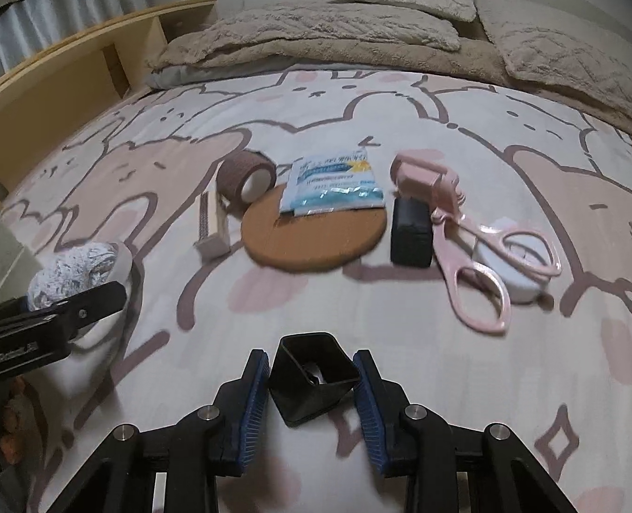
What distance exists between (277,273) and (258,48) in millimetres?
636

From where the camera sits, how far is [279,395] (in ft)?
0.339

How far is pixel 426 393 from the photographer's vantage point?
0.346ft

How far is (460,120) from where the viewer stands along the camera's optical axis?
28.3 cm

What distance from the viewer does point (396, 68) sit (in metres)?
0.502

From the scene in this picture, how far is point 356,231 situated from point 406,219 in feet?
0.108

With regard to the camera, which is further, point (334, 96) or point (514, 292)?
point (334, 96)

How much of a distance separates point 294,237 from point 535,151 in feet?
0.937

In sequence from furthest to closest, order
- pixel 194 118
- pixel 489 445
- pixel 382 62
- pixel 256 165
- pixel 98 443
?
pixel 382 62
pixel 194 118
pixel 256 165
pixel 98 443
pixel 489 445

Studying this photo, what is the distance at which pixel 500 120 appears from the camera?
11.31 inches

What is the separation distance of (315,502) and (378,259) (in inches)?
4.99

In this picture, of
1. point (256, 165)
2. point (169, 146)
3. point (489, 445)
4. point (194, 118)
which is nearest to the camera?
point (489, 445)

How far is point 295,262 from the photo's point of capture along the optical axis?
0.527 ft

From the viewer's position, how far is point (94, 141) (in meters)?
0.467

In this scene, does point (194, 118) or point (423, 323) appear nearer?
point (423, 323)

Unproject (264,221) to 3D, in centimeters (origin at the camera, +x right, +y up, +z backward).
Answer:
(-3.4, 2.4, -18.8)

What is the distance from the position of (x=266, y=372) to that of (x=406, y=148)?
22.7 centimetres

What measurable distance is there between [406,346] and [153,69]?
0.974 metres

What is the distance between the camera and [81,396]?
0.118 meters

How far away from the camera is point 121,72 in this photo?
74.3 cm

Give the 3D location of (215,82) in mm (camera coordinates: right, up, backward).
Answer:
(-232, 418, -566)

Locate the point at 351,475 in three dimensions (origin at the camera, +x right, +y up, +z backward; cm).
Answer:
(1.4, -8.2, -8.6)

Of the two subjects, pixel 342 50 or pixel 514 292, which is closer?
pixel 514 292
